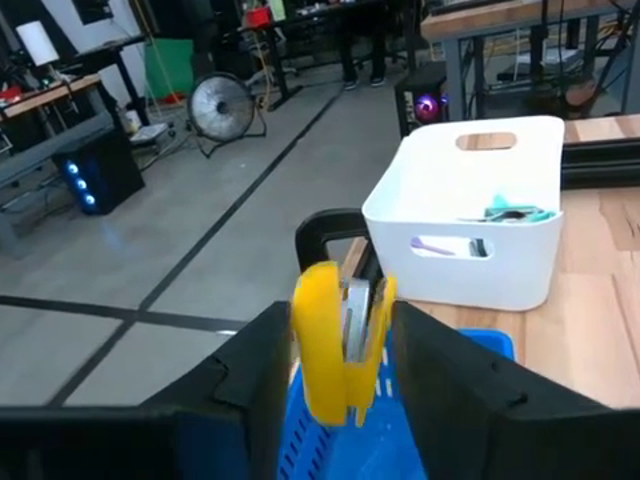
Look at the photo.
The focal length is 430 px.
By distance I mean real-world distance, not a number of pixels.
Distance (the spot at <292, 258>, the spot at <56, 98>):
2.14 m
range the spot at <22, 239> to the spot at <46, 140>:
0.72 m
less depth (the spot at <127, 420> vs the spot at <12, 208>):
the spot at <127, 420>
